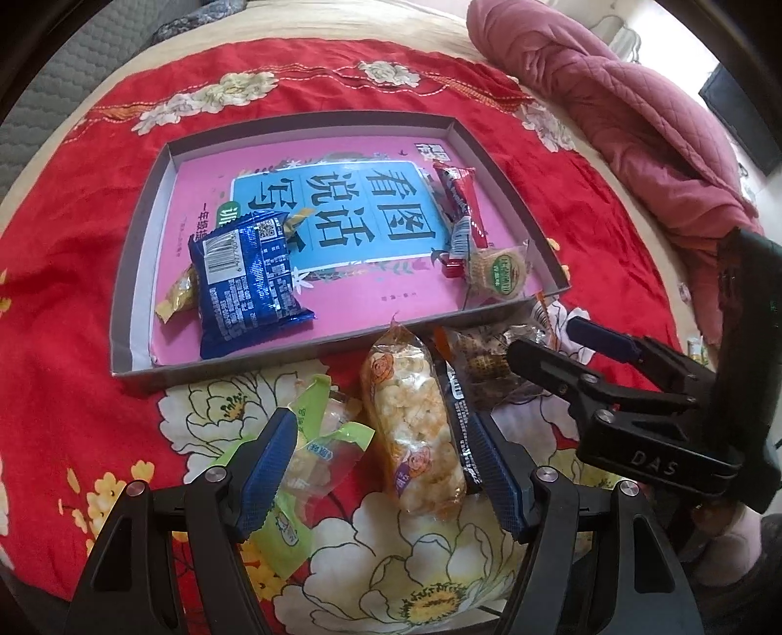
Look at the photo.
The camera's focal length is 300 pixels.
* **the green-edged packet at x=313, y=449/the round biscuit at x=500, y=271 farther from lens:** round biscuit
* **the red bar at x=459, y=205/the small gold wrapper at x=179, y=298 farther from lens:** red bar
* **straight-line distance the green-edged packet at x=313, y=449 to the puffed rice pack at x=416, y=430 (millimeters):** 46
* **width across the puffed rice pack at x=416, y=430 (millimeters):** 33
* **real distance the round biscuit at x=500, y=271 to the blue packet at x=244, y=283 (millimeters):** 153
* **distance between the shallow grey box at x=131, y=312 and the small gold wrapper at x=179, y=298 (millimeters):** 45
